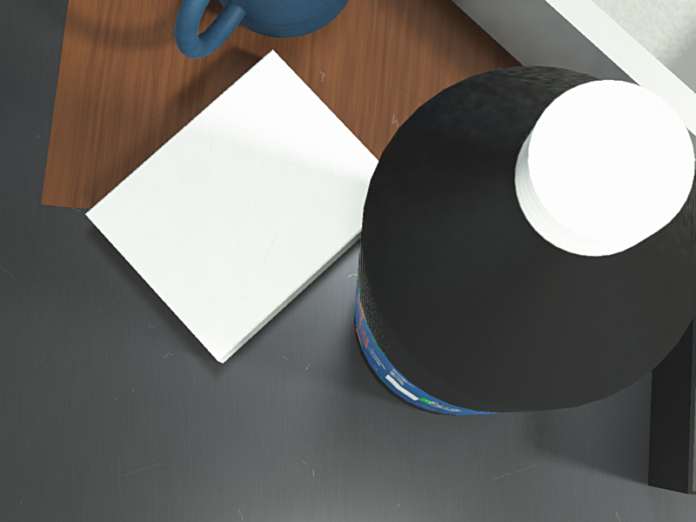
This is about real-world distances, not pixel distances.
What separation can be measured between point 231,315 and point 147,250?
0.048 m

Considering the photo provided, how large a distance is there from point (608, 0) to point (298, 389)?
237 mm

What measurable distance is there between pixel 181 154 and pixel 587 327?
293 mm

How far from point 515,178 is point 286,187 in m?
0.287

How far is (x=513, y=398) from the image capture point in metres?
0.265

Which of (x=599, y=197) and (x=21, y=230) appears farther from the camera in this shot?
(x=21, y=230)

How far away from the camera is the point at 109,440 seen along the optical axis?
498 mm

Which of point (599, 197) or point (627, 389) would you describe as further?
point (627, 389)

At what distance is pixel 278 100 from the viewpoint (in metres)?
0.499

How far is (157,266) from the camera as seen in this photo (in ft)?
1.601

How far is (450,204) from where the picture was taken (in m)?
0.240

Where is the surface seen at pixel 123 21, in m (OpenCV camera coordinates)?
(-0.108, -0.115, 0.526)

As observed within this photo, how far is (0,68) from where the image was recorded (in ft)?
1.716

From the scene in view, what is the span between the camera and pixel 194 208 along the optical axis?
0.492m

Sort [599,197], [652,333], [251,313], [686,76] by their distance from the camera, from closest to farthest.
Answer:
1. [599,197]
2. [652,333]
3. [251,313]
4. [686,76]

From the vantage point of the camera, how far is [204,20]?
526 millimetres

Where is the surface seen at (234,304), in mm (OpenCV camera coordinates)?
(-50, 19, 486)

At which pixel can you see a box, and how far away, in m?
(242, 206), 0.492 m
